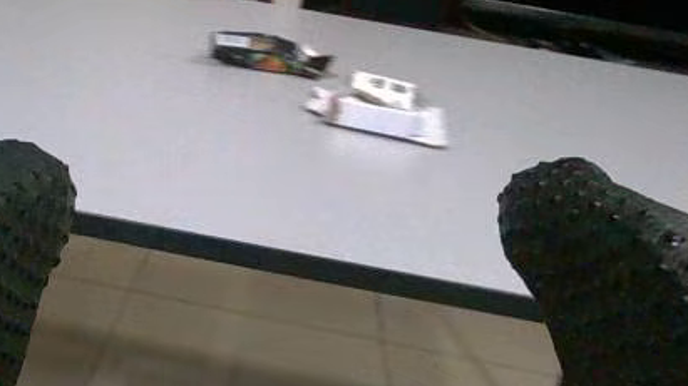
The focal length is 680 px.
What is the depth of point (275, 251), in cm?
36.1
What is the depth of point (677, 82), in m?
0.95
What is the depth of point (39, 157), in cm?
9.4
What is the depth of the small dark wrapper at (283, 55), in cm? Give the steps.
Actual size ≈ 12.0 cm
Opposite edges: (212, 43), (329, 63)
Size in pixels = sqrt((329 - 212)^2 + (63 - 43)^2) = 119 px
Depth = focal length * actual size / size in pixels = 680 * 12.0 / 119 = 68.6 cm
